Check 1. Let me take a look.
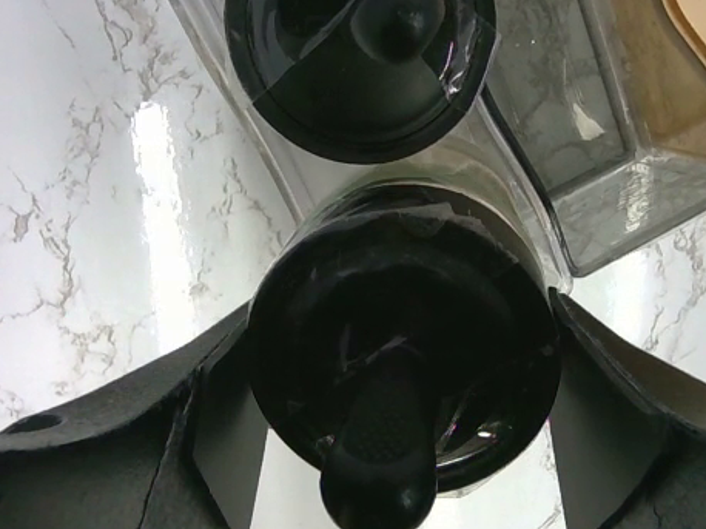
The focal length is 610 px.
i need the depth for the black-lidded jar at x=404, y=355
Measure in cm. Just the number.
11.0
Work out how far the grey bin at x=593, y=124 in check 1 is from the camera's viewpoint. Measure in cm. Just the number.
26.4
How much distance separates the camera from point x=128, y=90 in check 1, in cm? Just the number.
23.4
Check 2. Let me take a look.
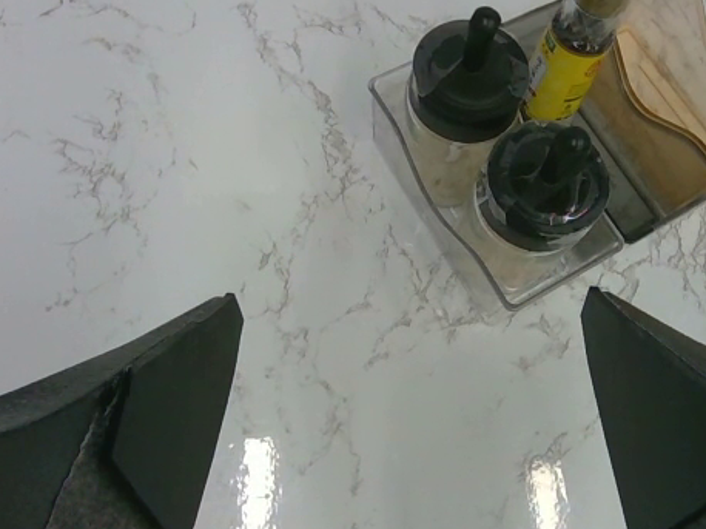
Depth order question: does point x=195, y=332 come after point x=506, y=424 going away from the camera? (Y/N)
N
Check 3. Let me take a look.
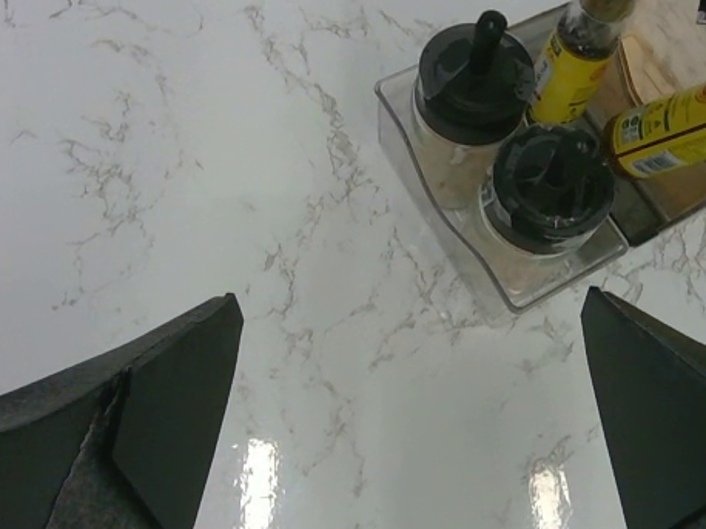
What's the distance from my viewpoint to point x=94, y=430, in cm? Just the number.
9.1
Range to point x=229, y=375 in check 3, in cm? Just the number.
14.7
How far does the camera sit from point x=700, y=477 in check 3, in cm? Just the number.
8.3
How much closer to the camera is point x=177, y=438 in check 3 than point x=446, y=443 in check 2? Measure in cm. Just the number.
23.8
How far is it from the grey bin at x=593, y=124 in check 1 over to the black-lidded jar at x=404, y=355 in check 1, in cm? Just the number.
20.0
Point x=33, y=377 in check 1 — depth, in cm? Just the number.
26.2
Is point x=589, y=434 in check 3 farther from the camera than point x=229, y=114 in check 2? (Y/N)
N
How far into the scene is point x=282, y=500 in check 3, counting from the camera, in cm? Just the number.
34.8
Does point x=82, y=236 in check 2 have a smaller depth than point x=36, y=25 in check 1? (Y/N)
N
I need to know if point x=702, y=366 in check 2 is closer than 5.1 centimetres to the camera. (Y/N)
N
